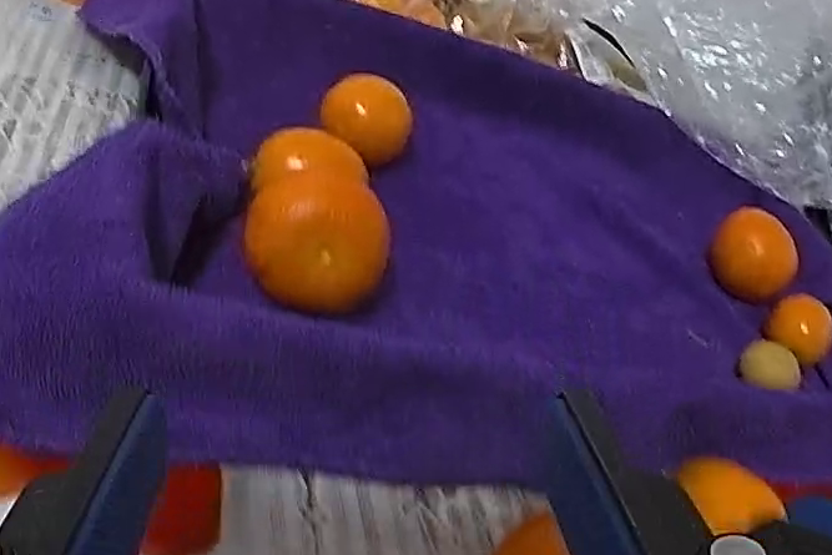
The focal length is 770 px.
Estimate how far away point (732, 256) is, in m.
0.317
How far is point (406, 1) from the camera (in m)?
0.394
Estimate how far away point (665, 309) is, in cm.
29.2
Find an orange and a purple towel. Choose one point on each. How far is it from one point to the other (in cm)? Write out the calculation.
Orange: at (314, 233), depth ≈ 20.0 cm
Purple towel: at (550, 211), depth ≈ 32.0 cm
Difference across the image ≈ 9.4 cm
Depth difference = 32.0 - 20.0 = 12.0 cm
Straight-line distance = √(difference across the image² + depth difference²) = √(9.4² + 12.0²) = 15.2 cm
